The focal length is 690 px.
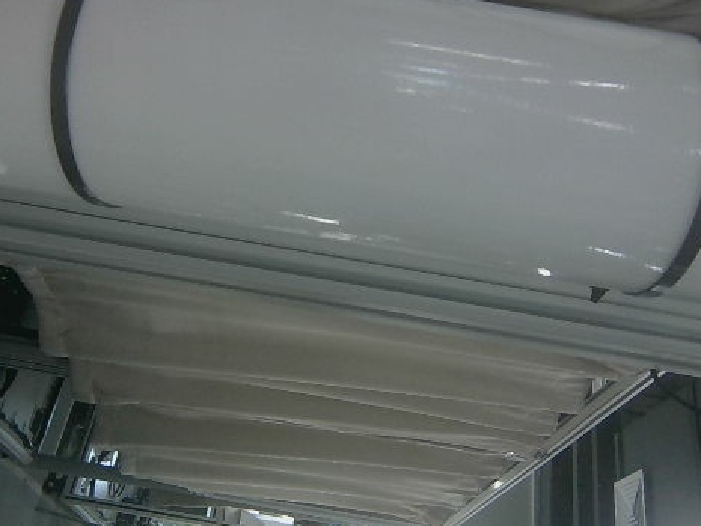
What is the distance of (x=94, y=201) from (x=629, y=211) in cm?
23.1

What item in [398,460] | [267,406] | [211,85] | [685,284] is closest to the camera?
[211,85]

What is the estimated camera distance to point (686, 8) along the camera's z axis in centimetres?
68.0

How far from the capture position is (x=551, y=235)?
28.8 centimetres

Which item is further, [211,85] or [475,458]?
[475,458]

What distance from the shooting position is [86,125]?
0.904ft

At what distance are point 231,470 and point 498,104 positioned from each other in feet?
3.75

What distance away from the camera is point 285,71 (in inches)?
10.61

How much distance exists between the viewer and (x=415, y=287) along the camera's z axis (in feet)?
1.49

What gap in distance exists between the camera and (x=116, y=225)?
1.483 feet

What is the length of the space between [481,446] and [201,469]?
0.51 meters

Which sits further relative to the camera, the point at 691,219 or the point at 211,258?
the point at 211,258

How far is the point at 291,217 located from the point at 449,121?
0.08 meters

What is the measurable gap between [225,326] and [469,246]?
712 mm

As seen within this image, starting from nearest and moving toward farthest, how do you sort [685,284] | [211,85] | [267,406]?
[211,85] < [685,284] < [267,406]

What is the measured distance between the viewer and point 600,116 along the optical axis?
27.1cm

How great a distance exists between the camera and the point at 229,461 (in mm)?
1251

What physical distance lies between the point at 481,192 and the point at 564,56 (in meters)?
0.06

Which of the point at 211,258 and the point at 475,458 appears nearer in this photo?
the point at 211,258

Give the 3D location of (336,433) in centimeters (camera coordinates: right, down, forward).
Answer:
(-2.4, 29.9, 122.7)

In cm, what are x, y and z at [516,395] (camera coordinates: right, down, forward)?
(24.4, 19.5, 103.5)

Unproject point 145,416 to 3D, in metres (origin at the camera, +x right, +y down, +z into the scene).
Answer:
(-0.351, 0.263, 1.193)

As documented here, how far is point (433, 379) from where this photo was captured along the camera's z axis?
1.02 m
